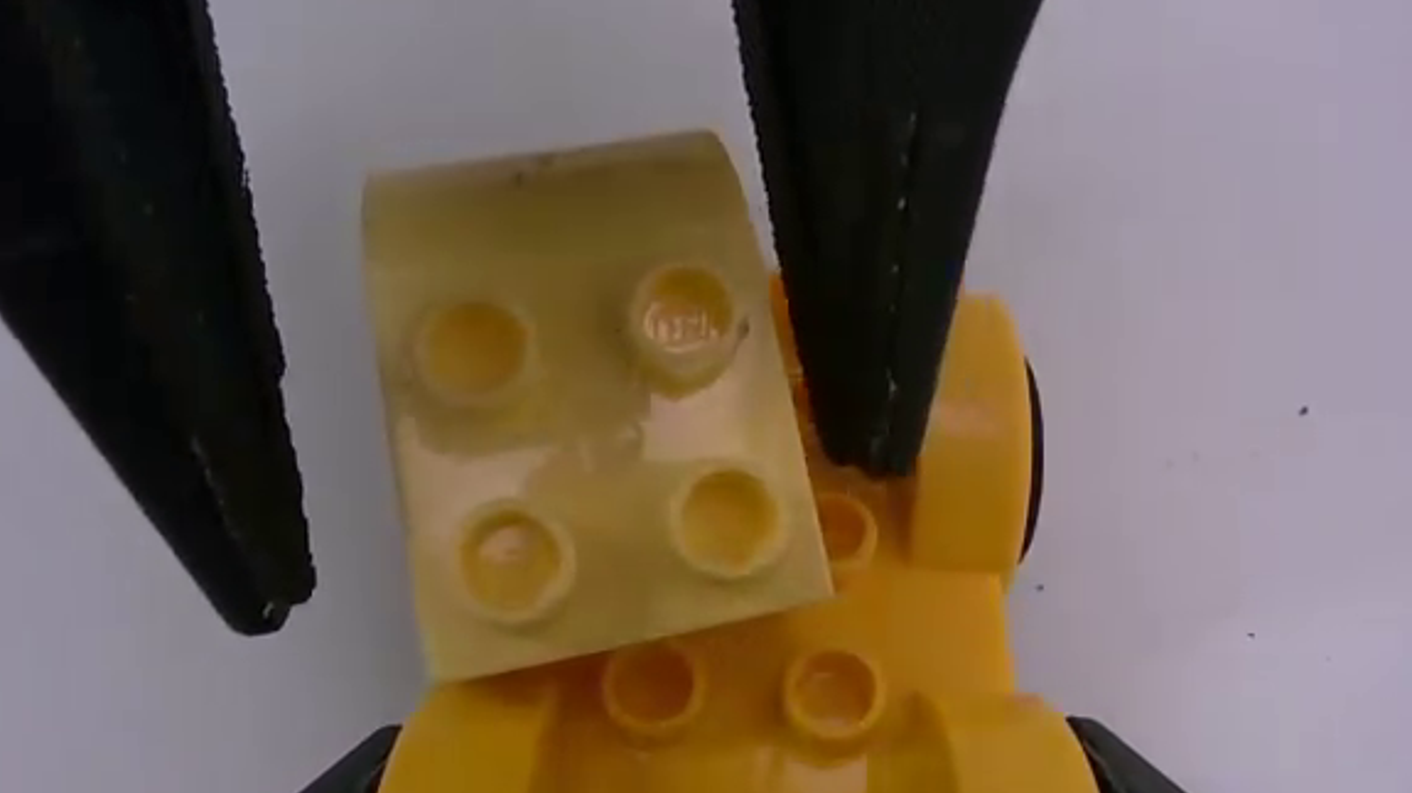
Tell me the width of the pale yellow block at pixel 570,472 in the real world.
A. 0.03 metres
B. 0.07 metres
A
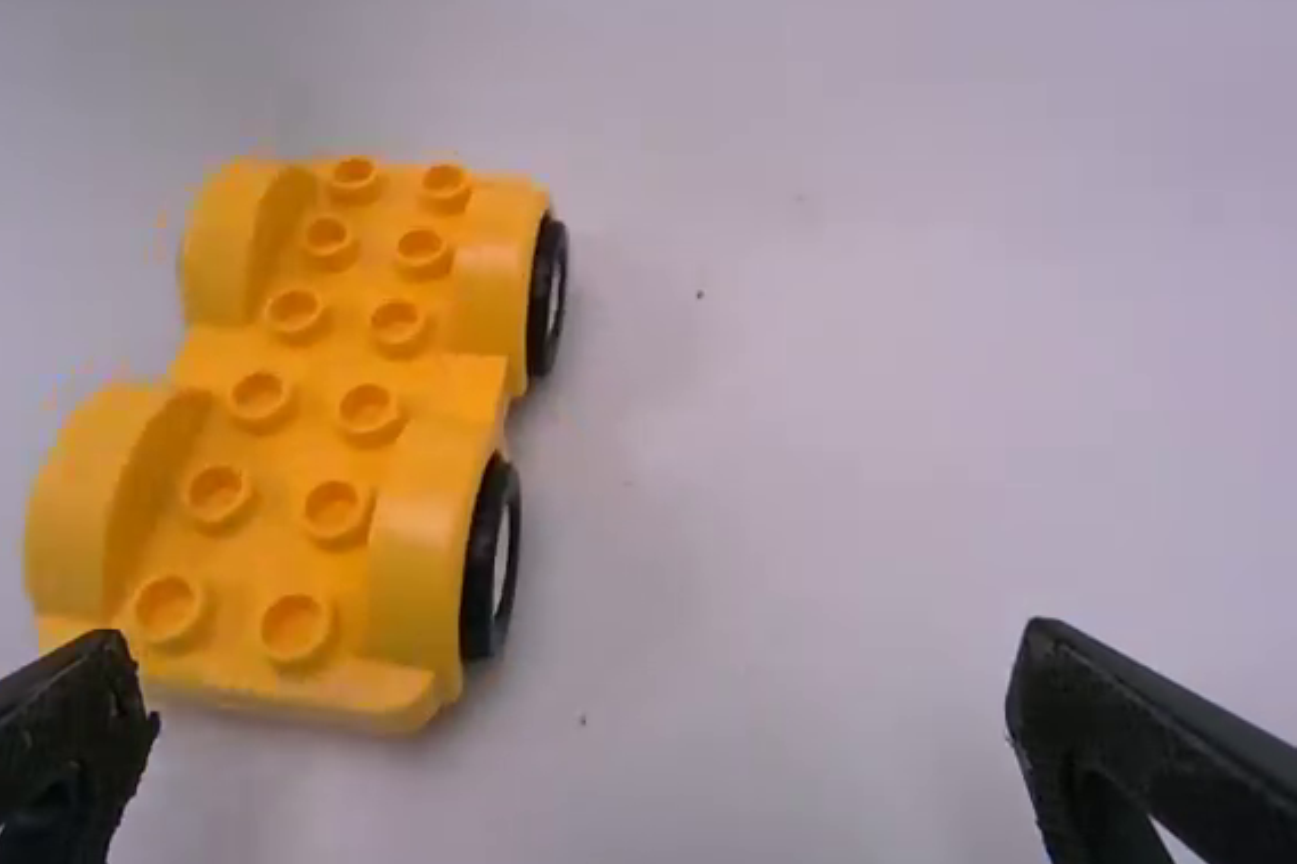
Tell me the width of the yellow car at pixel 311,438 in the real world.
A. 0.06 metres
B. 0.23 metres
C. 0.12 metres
A
